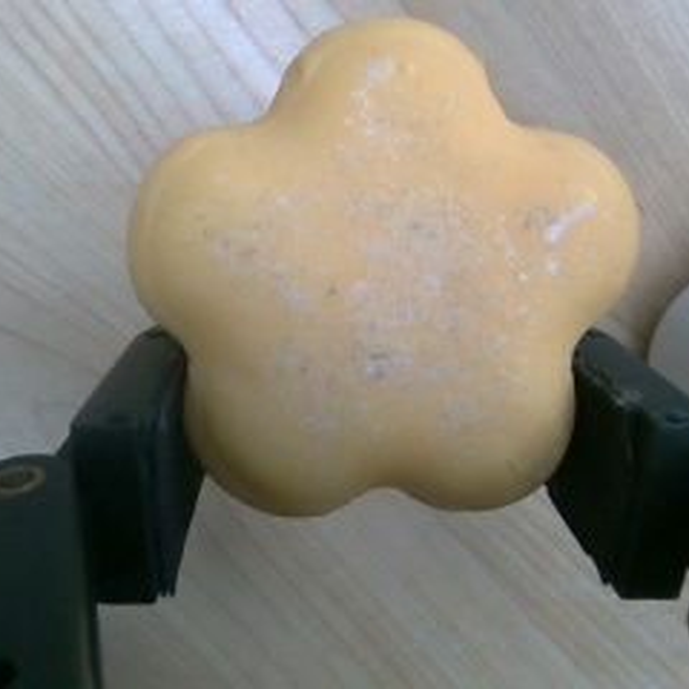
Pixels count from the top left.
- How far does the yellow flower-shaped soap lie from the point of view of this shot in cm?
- It's about 7.2 cm away.
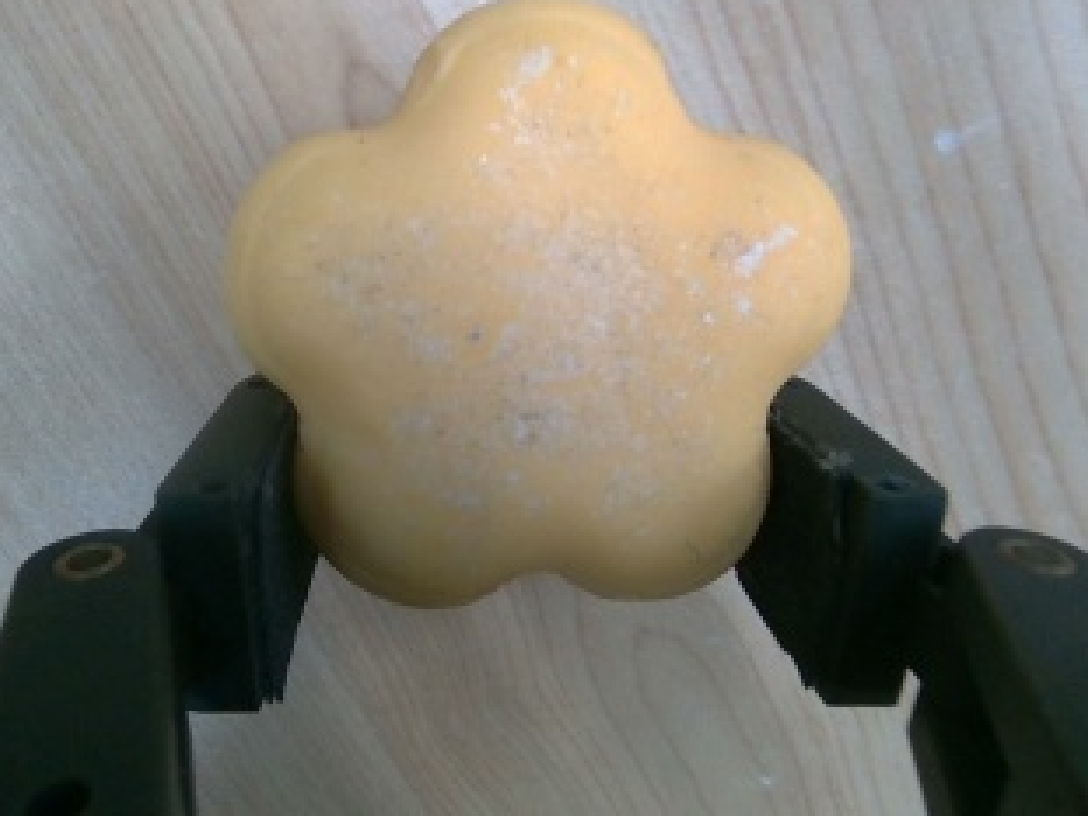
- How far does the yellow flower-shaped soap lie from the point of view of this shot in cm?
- It's about 7.1 cm away.
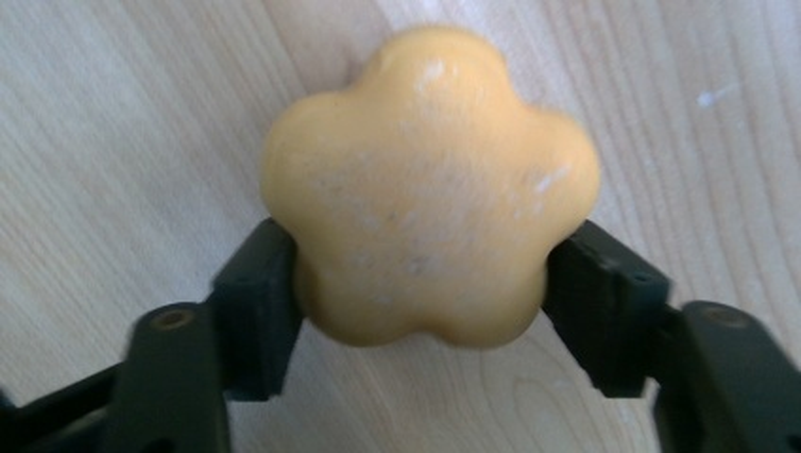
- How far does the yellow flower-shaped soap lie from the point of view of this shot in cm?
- It's about 7.1 cm away.
